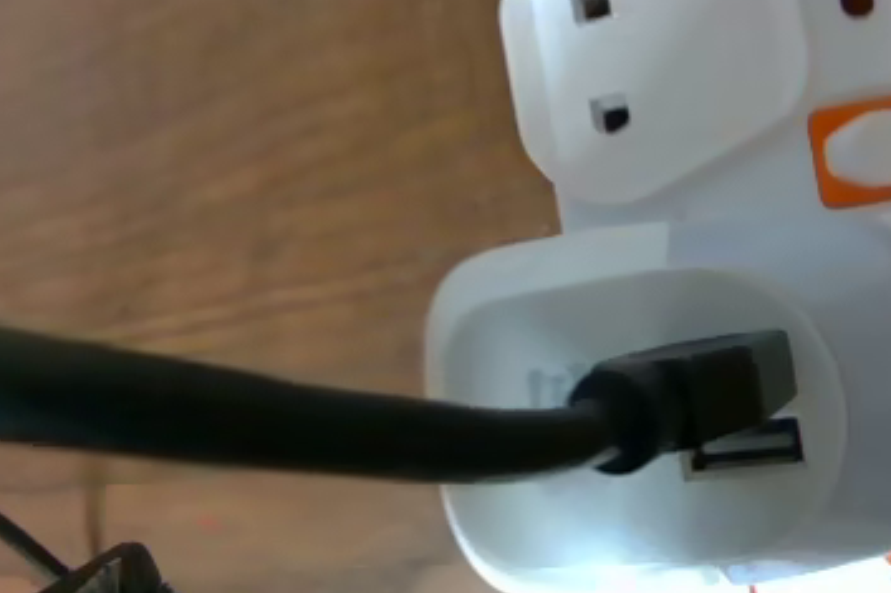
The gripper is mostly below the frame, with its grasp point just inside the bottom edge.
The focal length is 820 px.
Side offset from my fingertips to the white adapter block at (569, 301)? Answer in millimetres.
right 3 mm
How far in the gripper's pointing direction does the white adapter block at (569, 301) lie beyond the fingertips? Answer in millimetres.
approx. 23 mm
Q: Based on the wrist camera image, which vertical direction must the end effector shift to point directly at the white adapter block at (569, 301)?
up
